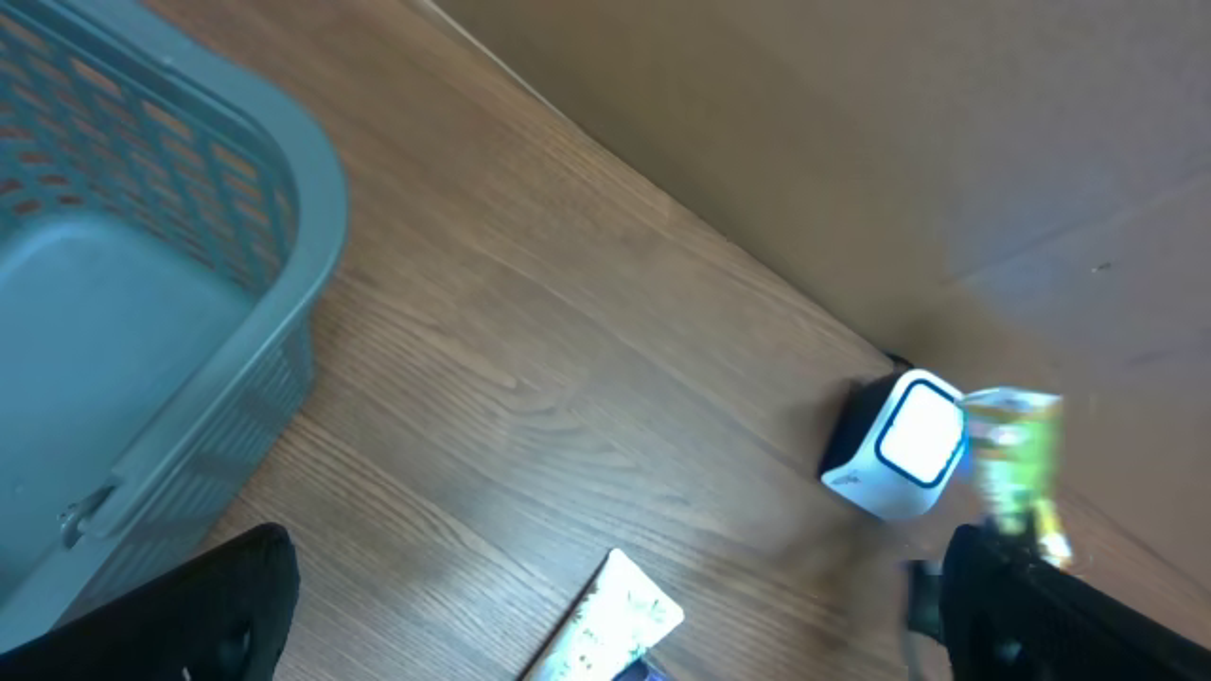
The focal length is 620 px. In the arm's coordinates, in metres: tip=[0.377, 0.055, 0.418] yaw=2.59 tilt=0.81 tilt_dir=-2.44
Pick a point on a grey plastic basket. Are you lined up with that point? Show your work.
Grey plastic basket: pixel (175, 180)
Going straight down, the gripper lands at: (436, 539)
Offset right in the picture ≈ -0.172 m
Offset up in the picture ≈ 0.191 m
Picture right, in the arm's axes = (cos(yaw), sin(yaw)) = (cos(2.59), sin(2.59)) = (-0.852, 0.524)
Picture up, in the arm's axes = (-sin(yaw), cos(yaw)) = (-0.524, -0.852)
Move = offset right · picture right + offset up · picture up = -0.172 · (-0.852, 0.524) + 0.191 · (-0.524, -0.852) = (0.046, -0.253) m
New position = tip + move = (0.377, 0.055) + (0.046, -0.253) = (0.423, -0.198) m
Length of the move = √(0.046² + (-0.253)²) = 0.257 m
Lined up (within 0.02 m)? 0.257 ≥ 0.02, so no
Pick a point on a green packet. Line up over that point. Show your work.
Green packet: pixel (1011, 413)
Going straight down, the gripper lands at: (436, 539)
Offset right in the picture ≈ 0.340 m
Offset up in the picture ≈ 0.083 m
Picture right, in the arm's axes = (cos(yaw), sin(yaw)) = (cos(2.59), sin(2.59)) = (-0.852, 0.524)
Picture up, in the arm's axes = (-sin(yaw), cos(yaw)) = (-0.524, -0.852)
Move = offset right · picture right + offset up · picture up = 0.340 · (-0.852, 0.524) + 0.083 · (-0.524, -0.852) = (-0.333, 0.107) m
New position = tip + move = (0.377, 0.055) + (-0.333, 0.107) = (0.044, 0.162) m
Length of the move = √((-0.333)² + 0.107²) = 0.350 m
Lined up before moving (within 0.02 m)? 0.350 ≥ 0.02, so no
